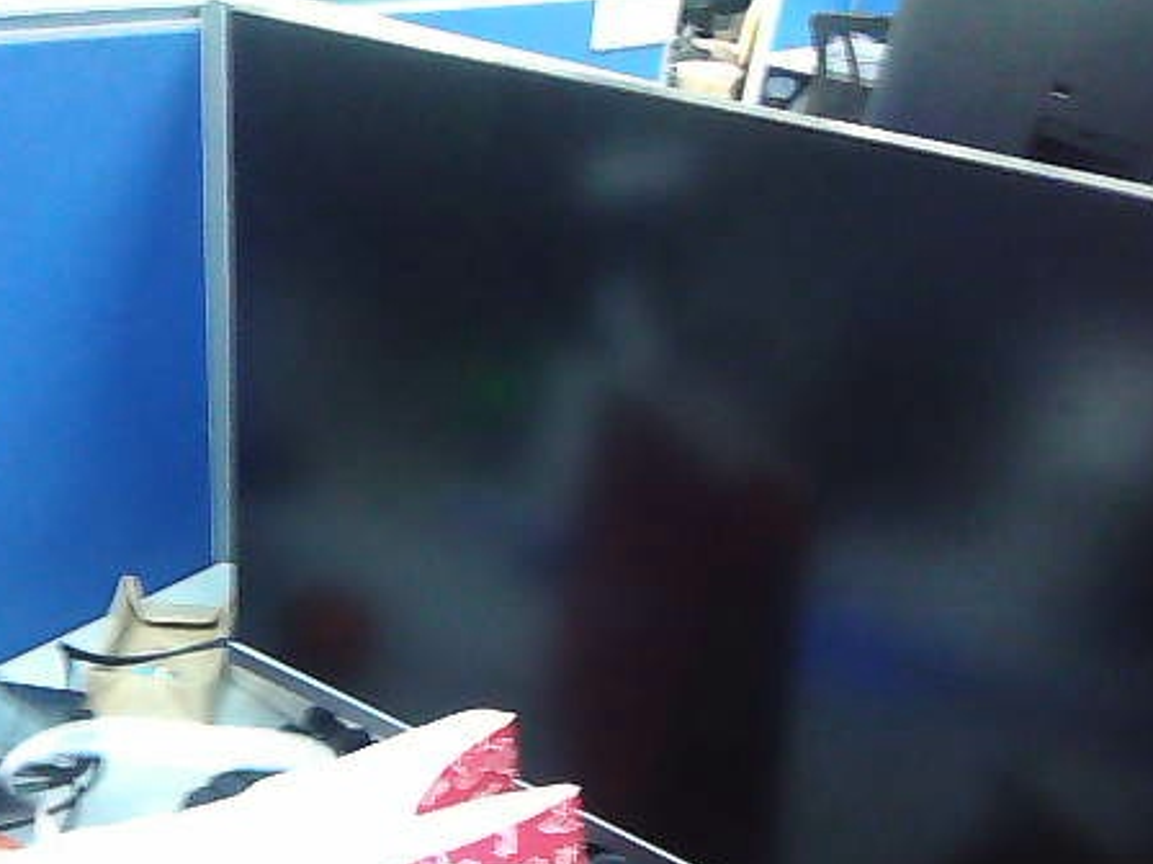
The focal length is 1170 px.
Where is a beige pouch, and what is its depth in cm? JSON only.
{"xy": [171, 687], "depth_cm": 84.1}
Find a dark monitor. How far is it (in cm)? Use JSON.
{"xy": [765, 451], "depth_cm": 46.8}
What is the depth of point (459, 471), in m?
0.557
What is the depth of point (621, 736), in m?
0.571
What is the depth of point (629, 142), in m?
0.447
